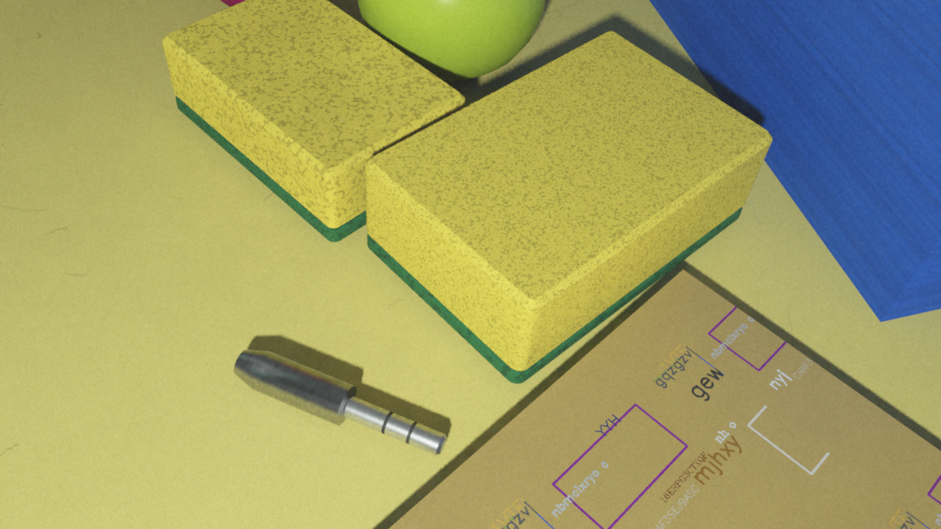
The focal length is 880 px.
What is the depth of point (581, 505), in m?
0.232
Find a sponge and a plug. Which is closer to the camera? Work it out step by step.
Sponge: pixel (303, 100), depth ≈ 29.3 cm
Plug: pixel (328, 398), depth ≈ 24.5 cm
Depths: 24.5 < 29.3
Answer: plug
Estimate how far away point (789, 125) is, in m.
0.320
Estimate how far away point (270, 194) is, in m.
0.309
